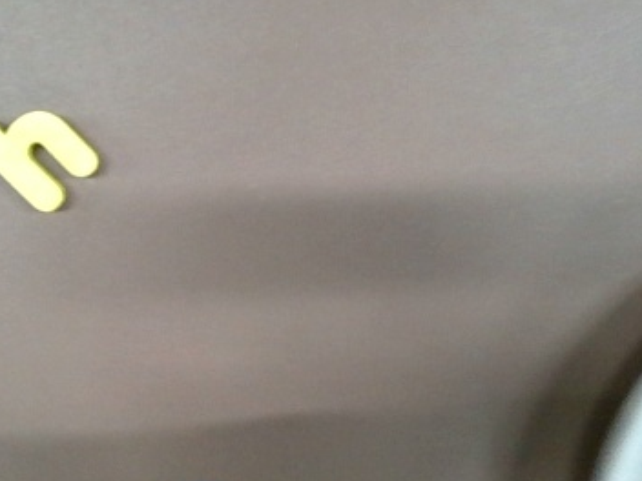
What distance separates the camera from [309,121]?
21.8 centimetres

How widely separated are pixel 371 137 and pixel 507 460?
121 mm

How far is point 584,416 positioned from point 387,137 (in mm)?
119

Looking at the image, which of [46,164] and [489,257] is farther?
[489,257]

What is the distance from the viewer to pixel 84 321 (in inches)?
8.39

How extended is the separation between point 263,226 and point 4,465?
0.373ft

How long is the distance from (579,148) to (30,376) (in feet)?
0.620

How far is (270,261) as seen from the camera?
222mm

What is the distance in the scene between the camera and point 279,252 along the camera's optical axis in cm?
22.2

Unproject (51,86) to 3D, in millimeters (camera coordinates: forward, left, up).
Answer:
(203, 79, 45)

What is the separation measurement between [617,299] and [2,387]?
0.203 meters

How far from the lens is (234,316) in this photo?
0.222m

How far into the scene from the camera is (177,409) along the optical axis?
22.3 cm

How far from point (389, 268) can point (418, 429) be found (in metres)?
0.056

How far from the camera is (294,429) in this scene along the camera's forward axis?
0.758 ft

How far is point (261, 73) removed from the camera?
0.214 meters

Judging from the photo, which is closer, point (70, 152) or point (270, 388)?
point (70, 152)

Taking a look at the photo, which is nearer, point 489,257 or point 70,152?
point 70,152

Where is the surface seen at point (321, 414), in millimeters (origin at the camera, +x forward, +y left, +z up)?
(232, 0, -58)

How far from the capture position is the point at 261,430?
0.751ft

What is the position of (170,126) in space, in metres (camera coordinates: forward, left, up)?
(0.211, 0.045, 0.034)
